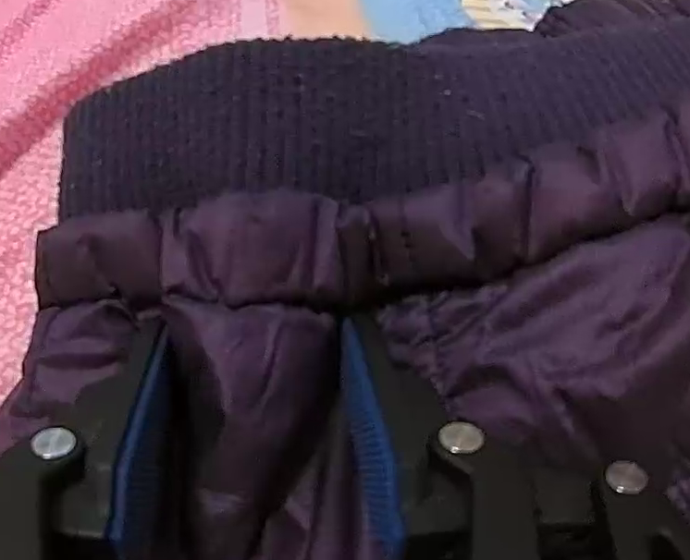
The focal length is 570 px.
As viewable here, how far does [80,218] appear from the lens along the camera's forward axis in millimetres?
120

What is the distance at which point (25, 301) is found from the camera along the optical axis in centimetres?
17.3

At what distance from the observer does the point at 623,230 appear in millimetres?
129

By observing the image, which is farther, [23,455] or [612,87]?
[612,87]

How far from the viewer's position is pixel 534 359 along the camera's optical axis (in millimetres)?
117

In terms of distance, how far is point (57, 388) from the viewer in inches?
4.41

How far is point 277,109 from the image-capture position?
0.126 m

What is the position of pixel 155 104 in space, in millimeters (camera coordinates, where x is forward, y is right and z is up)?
(125, -45, 41)

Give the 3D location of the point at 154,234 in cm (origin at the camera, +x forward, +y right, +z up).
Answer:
(11.7, -4.1, 0.9)

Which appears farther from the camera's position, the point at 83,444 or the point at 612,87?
the point at 612,87

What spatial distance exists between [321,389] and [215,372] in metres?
0.022

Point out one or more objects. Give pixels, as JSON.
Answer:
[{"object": "purple jacket", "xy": [684, 302]}]

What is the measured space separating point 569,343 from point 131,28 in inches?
9.96

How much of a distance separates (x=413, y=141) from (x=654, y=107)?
7.4cm

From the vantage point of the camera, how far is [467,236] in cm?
12.5

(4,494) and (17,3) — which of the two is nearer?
(4,494)

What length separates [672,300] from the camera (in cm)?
11.4

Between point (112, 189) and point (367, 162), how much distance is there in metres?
0.059
